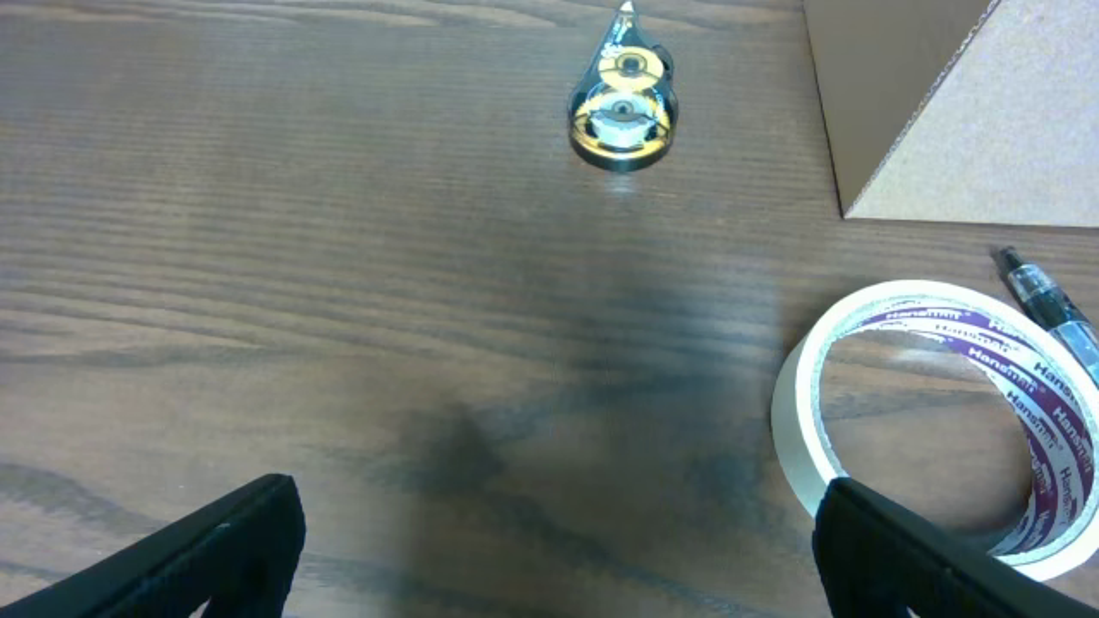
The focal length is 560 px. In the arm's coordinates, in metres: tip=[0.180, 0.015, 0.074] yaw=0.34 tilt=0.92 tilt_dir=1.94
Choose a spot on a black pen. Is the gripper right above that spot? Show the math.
Black pen: at (1051, 309)
Where the gripper would land: (561, 543)
Error right in the image ≈ 0.172 m
Error up in the image ≈ 0.076 m
Image right, in the arm's axes = (cos(yaw), sin(yaw)) = (cos(0.34), sin(0.34)) = (0.943, 0.333)
Image up, in the arm's axes = (-sin(yaw), cos(yaw)) = (-0.333, 0.943)
Move = error right × image right + error up × image up = 0.172 × (0.943, 0.333) + 0.076 × (-0.333, 0.943) = (0.137, 0.129) m
New position = tip + move = (0.180, 0.015) + (0.137, 0.129) = (0.317, 0.144) m
Length of the move = √(0.137² + 0.129²) = 0.188 m
Lined up (within 0.02 m)? 0.188 ≥ 0.02, so no
